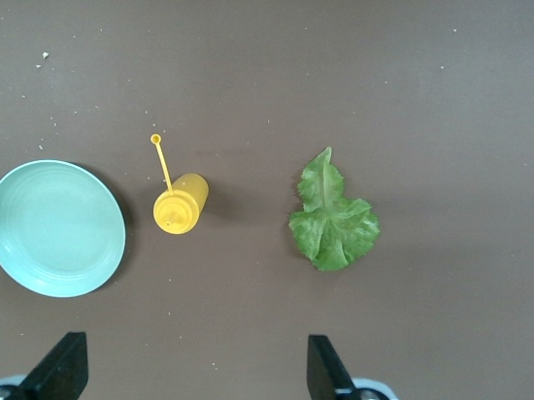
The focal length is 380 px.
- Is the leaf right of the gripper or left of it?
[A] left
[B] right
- B
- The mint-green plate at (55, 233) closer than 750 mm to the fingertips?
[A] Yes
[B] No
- A
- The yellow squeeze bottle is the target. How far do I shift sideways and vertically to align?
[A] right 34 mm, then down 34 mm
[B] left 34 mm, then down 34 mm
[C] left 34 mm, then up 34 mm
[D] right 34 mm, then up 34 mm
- C
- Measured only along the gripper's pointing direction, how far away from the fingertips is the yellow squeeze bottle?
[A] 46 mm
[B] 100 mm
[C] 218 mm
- C
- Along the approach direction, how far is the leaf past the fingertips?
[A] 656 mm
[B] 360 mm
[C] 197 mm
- B
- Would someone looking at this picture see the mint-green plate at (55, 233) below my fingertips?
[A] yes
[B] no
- B
